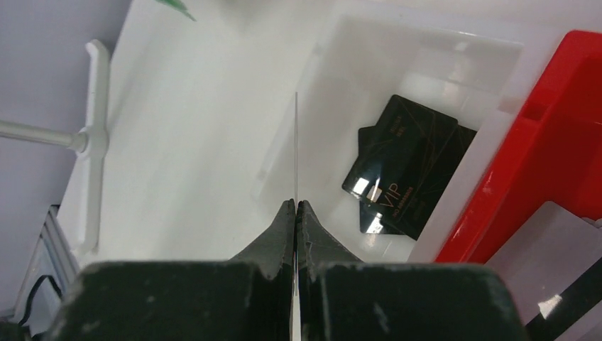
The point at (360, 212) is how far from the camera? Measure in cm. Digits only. 24.6
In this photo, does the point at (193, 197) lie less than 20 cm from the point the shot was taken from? No
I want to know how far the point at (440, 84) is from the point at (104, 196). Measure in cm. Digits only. 52.2
